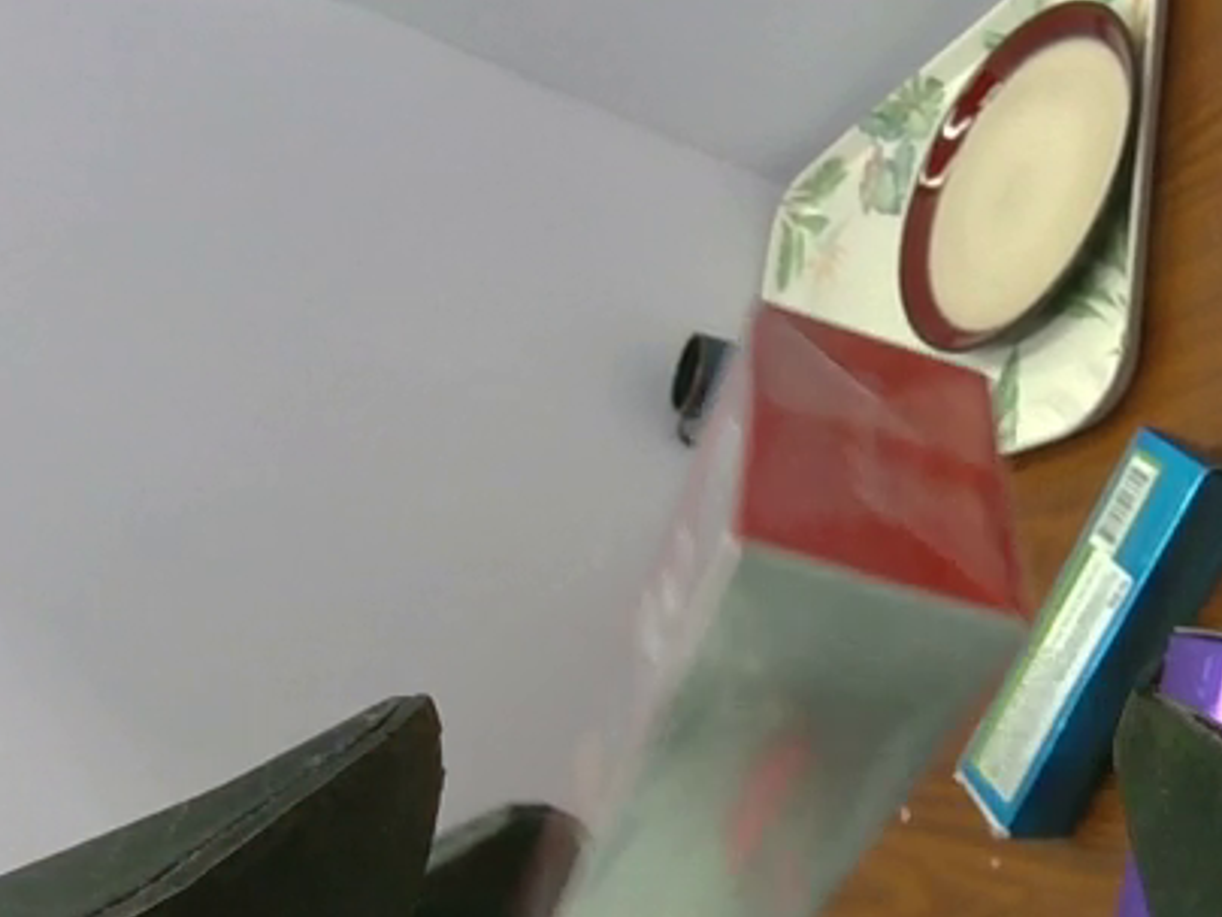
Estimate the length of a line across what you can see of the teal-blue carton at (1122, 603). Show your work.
Actual span ~ 18.8 cm
Endpoints: (995, 827), (1205, 460)
Span in the image = sqrt((1205 - 995)**2 + (827 - 460)**2) = 423 px
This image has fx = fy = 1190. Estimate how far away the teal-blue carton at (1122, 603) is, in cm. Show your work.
Distance from the camera = focal length * actual span / span in the image = 1190 * 18.8 / 423 = 52.9 cm
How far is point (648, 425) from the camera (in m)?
0.933
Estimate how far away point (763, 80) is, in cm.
89.1
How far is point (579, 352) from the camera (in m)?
0.914
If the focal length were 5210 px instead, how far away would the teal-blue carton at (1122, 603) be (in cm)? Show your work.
Distance from the camera = focal length * actual span / span in the image = 5210 * 18.8 / 423 = 231.6 cm
